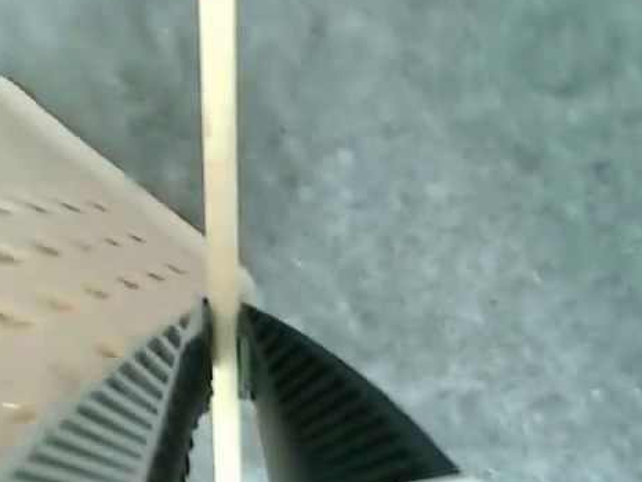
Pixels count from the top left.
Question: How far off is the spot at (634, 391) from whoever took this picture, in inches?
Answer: Around 7.1 inches.

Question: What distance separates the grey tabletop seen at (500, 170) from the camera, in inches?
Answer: Around 6.8 inches.

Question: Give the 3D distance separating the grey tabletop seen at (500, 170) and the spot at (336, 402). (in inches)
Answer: Around 3.7 inches.

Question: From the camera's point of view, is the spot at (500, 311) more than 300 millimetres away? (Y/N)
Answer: N.

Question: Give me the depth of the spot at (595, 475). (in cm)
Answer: Around 18.7 centimetres.

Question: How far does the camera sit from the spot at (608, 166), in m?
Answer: Around 0.169 metres.

